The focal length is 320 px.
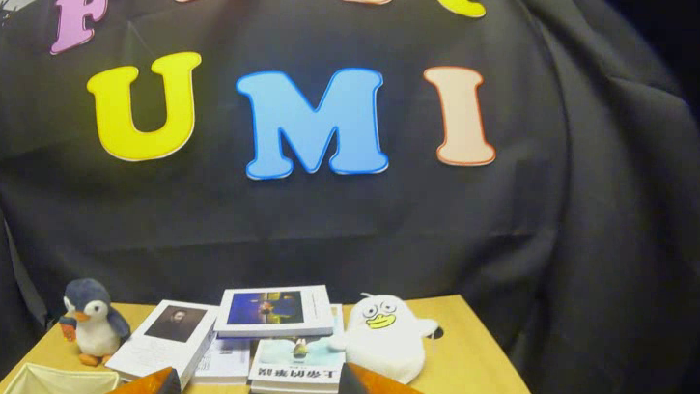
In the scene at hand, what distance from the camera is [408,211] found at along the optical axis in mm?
841

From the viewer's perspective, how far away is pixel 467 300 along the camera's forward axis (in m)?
0.886

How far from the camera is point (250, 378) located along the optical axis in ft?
1.401

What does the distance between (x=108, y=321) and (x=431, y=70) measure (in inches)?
41.01

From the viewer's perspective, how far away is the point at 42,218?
677 millimetres

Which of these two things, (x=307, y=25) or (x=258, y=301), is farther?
(x=307, y=25)

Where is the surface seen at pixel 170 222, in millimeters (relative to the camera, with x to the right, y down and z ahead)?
(-490, 69, 771)

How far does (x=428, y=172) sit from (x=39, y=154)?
1176 millimetres

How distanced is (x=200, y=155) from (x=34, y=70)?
2.469 ft

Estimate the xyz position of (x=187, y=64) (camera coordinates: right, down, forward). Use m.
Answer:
(-0.387, -0.427, 0.697)

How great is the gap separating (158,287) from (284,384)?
604 mm

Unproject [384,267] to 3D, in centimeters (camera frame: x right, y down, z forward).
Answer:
(10.2, 21.7, 86.5)

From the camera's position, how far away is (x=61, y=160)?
66.6 cm

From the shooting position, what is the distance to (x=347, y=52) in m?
0.751

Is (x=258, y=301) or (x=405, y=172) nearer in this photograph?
(x=258, y=301)

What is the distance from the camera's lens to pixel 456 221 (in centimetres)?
85.5

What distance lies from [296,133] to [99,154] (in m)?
0.568

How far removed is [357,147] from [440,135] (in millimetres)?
227

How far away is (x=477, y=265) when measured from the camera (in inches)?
34.42

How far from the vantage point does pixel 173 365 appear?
42.8 cm

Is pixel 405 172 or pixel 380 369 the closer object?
pixel 380 369
